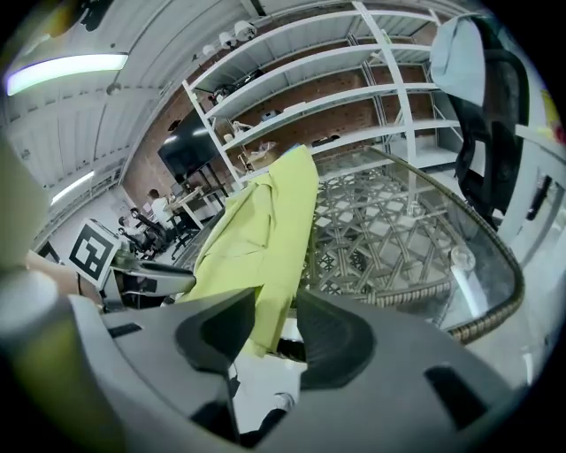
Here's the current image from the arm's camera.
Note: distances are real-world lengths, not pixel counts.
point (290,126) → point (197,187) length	2.0 m
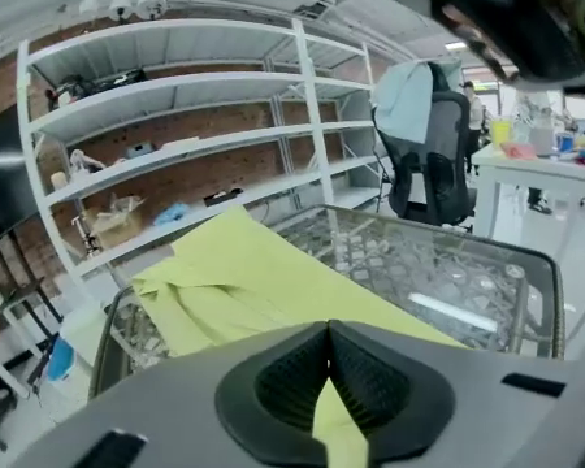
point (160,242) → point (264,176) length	1.2 m
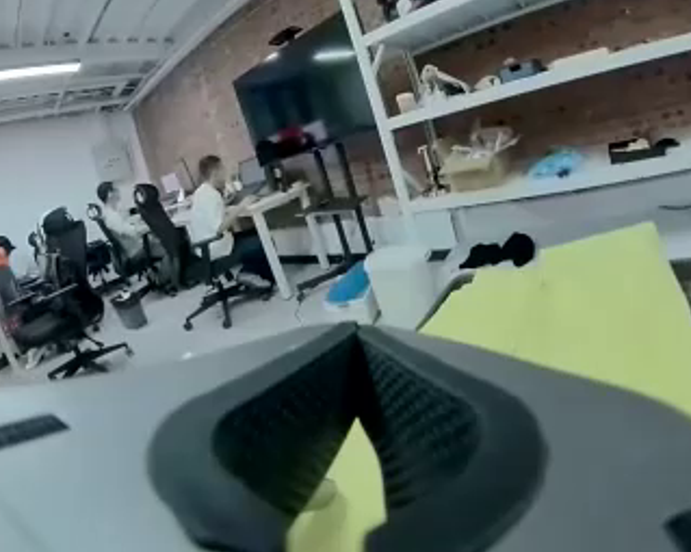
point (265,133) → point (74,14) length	2.2 m
